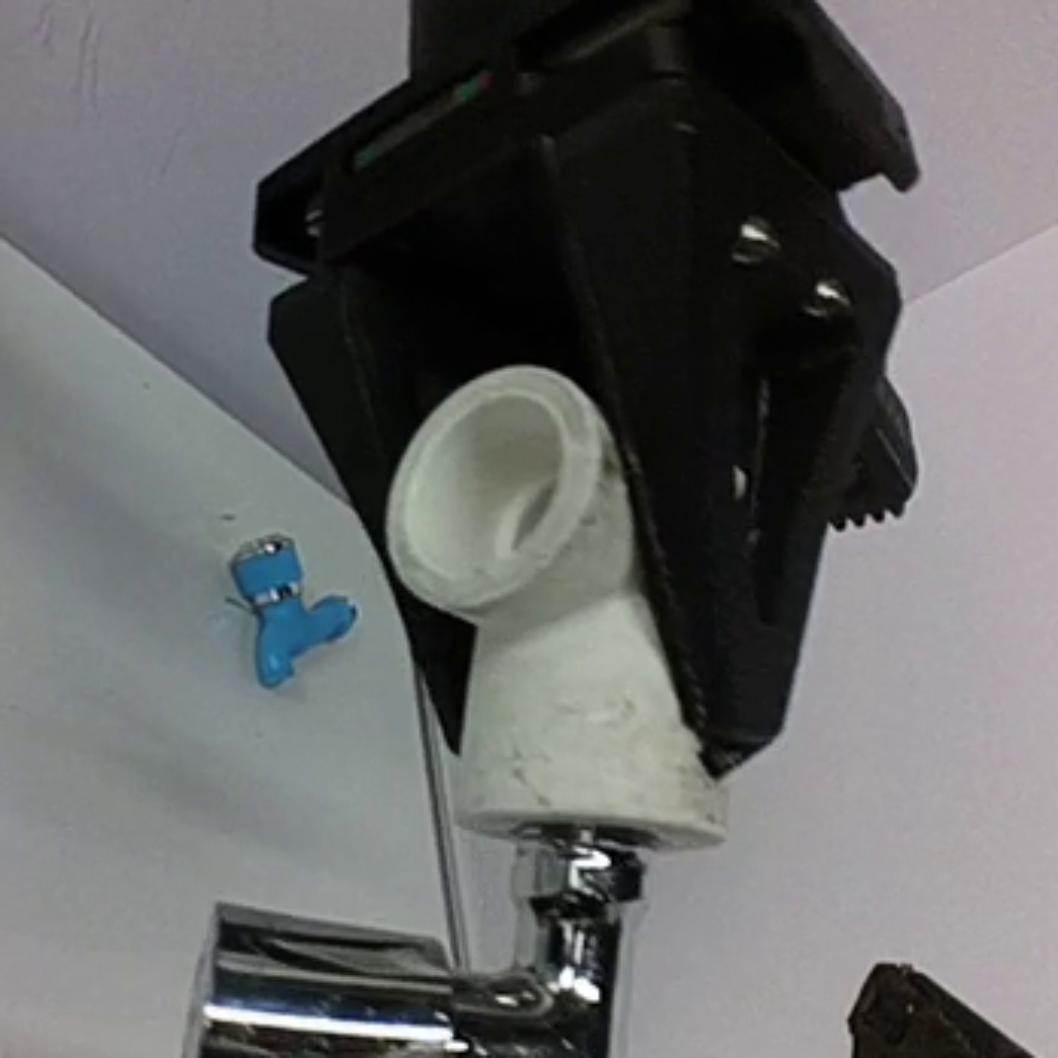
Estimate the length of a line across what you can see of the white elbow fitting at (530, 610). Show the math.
True span: about 5.9 cm
Endpoints: (462, 390), (598, 829)
Span in the image = sqrt((598 - 462)^2 + (829 - 390)^2) = 460 px
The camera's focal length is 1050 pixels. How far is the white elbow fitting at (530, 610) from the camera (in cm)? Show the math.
Depth = focal length * true span / span in the image = 1050 * 5.9 / 460 = 13.5 cm
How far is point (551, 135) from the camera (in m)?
0.126
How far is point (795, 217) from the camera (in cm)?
13.2
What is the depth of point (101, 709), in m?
0.479
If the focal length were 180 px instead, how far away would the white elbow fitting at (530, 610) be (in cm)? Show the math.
Depth = focal length * true span / span in the image = 180 * 5.9 / 460 = 2.3 cm
